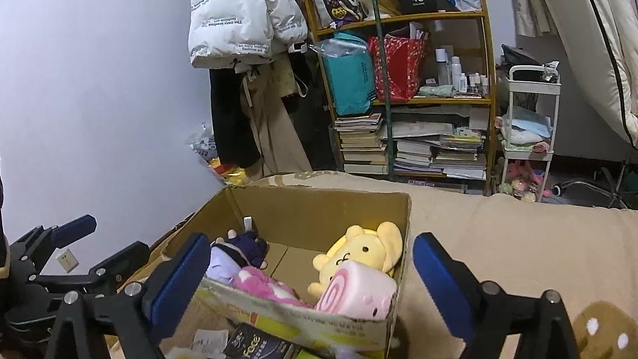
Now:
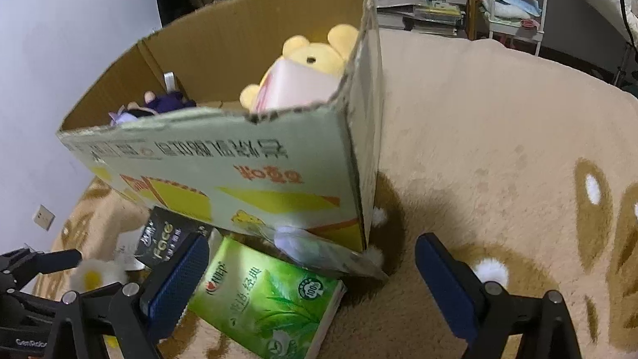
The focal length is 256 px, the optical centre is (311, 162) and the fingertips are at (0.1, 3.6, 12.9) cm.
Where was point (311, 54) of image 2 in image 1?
[366, 244]
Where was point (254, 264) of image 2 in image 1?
out of view
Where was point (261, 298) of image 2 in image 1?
out of view
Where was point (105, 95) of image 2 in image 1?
[198, 229]
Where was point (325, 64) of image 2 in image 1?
[374, 254]
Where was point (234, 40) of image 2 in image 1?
[308, 214]
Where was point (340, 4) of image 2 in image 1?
[389, 209]
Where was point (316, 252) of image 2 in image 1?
out of view
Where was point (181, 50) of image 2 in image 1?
[263, 206]
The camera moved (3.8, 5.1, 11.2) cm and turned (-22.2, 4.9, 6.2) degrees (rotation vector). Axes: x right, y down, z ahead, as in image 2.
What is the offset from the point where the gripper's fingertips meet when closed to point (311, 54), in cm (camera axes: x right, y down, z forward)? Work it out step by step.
In image 1: (366, 244)
Lens distortion: too large to triangulate
Estimated depth ≈ 16.3 cm
Right of the camera ≈ 0.0 cm
Down from the camera ≈ -7.3 cm
From the fingertips = (right, down, depth) - fingertips = (0.0, -7.3, 16.3) - (0.1, 3.6, 12.9) = (-0.1, -10.9, 3.4) cm
Between the fingers? no
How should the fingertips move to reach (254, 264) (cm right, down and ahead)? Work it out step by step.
In image 1: out of view, so can't triangulate
Estimated depth ≈ 12.6 cm
Right of the camera ≈ -3.1 cm
Down from the camera ≈ 5.4 cm
From the fingertips = (right, down, depth) - fingertips = (-3.1, 5.4, 12.6) - (0.1, 3.6, 12.9) = (-3.2, 1.8, -0.3) cm
Between the fingers? maybe
